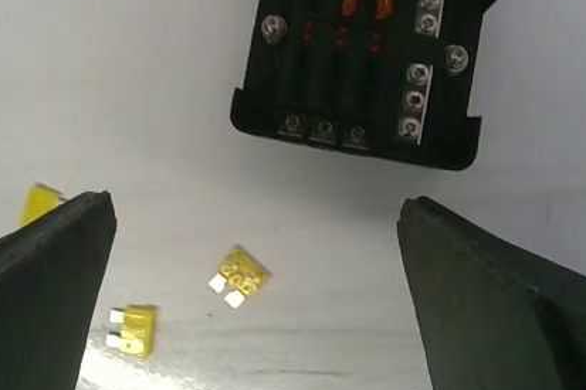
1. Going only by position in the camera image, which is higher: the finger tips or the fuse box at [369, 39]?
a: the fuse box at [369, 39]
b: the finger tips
a: the fuse box at [369, 39]
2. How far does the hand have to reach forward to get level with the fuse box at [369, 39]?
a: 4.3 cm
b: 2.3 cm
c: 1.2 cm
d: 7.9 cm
d: 7.9 cm
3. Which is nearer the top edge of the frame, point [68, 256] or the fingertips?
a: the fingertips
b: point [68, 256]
a: the fingertips
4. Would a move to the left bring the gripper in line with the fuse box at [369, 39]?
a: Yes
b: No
b: No
